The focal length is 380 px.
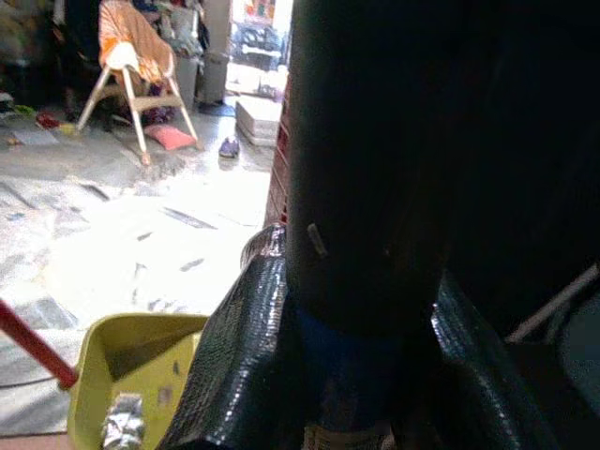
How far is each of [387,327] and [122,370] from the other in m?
0.73

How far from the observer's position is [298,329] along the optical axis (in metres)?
0.06

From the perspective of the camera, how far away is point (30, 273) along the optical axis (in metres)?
1.24

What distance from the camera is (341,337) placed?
6.1cm

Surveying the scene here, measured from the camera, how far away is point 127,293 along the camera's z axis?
4.046ft

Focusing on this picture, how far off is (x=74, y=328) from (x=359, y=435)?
4.015 ft

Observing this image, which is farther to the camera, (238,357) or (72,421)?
(72,421)

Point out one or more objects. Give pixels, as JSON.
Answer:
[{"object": "dark broom handle", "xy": [366, 160]}]

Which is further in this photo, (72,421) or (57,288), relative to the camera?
(57,288)

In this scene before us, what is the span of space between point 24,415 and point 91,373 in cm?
42.0

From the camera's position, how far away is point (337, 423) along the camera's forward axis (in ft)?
0.22

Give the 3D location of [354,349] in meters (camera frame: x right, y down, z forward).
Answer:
(0.009, 0.021, 0.061)

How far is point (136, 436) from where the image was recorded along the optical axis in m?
0.57

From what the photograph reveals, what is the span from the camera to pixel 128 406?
60.8cm

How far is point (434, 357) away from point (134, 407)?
0.68 metres

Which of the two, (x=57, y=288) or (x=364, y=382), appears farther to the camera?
(x=57, y=288)

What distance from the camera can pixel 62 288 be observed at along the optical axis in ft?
3.96

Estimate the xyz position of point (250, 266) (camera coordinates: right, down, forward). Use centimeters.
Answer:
(-0.9, 0.9, 7.1)
